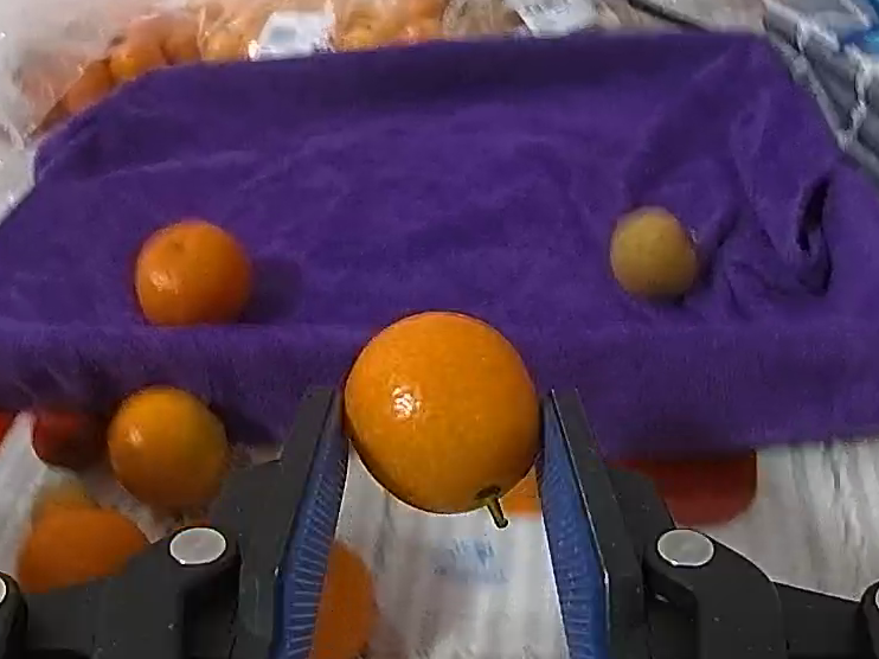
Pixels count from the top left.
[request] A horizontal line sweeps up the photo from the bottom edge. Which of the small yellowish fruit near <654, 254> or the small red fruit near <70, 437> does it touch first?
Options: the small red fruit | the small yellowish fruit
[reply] the small red fruit
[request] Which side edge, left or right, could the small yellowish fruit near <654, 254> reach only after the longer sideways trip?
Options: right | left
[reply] left
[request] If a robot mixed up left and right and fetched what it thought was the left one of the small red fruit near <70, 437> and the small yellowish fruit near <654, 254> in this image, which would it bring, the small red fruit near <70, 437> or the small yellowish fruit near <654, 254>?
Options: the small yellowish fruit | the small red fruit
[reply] the small yellowish fruit
